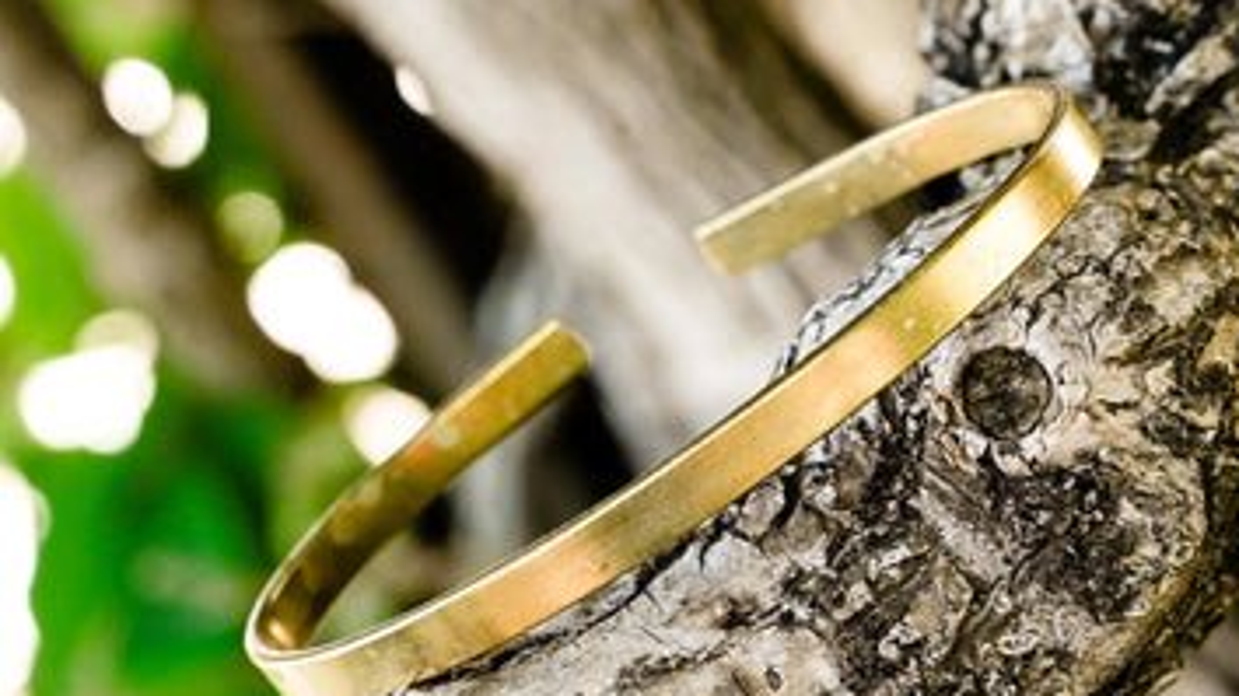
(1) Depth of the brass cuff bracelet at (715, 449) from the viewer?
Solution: 18.3 cm.
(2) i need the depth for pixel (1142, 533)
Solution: 18.4 cm.
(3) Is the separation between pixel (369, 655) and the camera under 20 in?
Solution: Yes.
